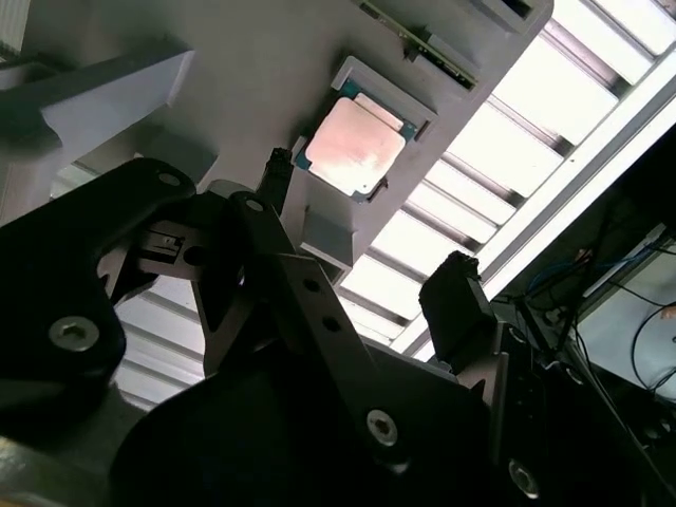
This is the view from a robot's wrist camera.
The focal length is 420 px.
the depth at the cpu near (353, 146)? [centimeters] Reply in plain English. From where the picture was taken, the cpu near (353, 146) is about 22.1 cm away.
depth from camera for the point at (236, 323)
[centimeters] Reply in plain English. Along the camera's viewing axis, the point at (236, 323) is 9.6 cm out.
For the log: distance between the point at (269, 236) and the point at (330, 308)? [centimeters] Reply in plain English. The distance of the point at (269, 236) from the point at (330, 308) is about 2.7 cm.
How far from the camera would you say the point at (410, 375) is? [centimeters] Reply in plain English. Measured from the camera, the point at (410, 375) is 8.5 cm away.
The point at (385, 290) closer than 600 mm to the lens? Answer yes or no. Yes
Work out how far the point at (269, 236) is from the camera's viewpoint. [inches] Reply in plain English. The point at (269, 236) sits 3.9 in from the camera.
